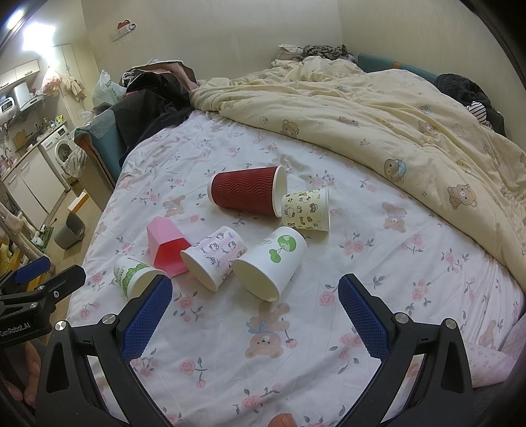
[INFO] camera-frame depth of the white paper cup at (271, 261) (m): 0.22
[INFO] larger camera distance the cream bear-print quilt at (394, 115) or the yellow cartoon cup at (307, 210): cream bear-print quilt
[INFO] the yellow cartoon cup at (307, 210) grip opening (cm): 7
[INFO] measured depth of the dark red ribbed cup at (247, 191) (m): 0.32
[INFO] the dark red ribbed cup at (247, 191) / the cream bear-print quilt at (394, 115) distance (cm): 51
